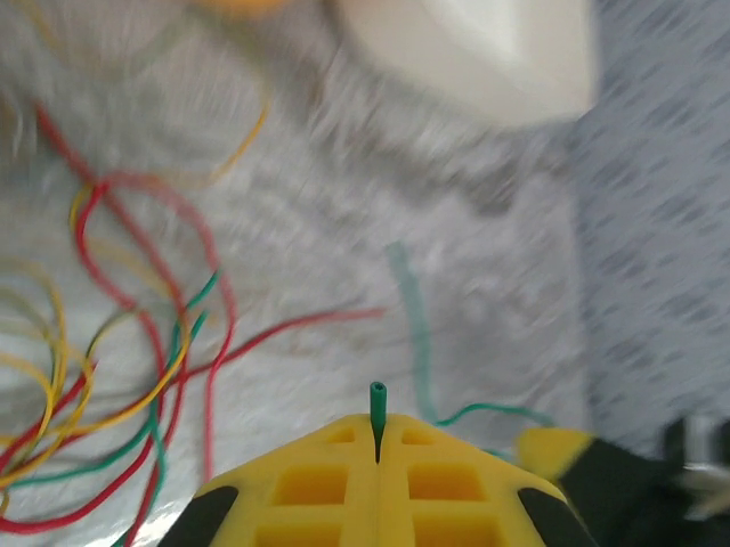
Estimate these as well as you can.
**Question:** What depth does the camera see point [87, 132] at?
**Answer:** About 18.5 cm.

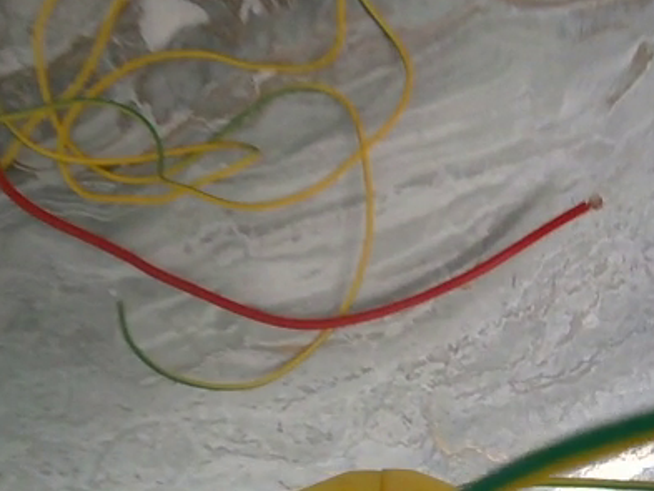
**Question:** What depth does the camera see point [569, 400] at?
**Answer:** About 19.6 cm.

